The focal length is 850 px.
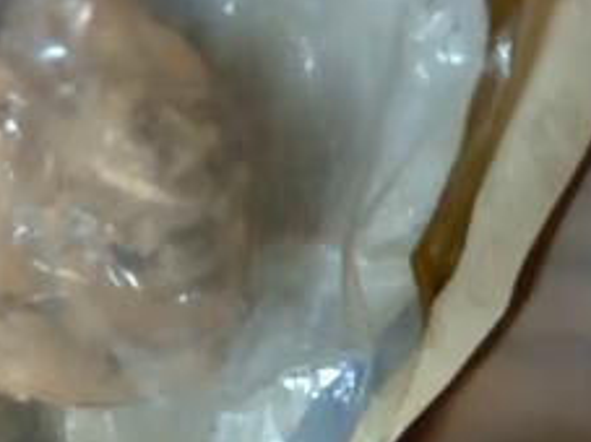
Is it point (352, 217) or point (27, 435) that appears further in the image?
point (27, 435)

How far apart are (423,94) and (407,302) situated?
0.064 feet

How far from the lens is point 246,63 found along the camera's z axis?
3.46 inches

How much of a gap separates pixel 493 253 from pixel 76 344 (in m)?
0.06

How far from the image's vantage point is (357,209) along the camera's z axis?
0.08 metres

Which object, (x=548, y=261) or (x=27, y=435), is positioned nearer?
(x=548, y=261)

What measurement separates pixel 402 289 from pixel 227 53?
30 mm

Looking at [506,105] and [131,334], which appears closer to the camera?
[506,105]

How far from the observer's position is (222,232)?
0.297ft

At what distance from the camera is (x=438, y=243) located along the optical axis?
3.12 inches

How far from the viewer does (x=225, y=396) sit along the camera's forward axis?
9.4cm

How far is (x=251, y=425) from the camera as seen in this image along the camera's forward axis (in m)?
0.09

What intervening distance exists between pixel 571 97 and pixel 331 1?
0.03 meters

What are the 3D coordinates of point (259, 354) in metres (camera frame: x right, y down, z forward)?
(-0.004, 0.015, 0.092)

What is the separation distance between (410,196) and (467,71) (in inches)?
0.49

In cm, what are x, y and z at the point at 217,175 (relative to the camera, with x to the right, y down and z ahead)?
(-0.8, -0.5, 9.0)

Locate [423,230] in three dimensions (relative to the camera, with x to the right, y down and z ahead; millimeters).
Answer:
(12, 1, 80)

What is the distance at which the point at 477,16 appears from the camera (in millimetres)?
76

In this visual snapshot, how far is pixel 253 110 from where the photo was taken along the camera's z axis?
3.46 inches

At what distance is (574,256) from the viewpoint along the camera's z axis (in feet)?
0.24
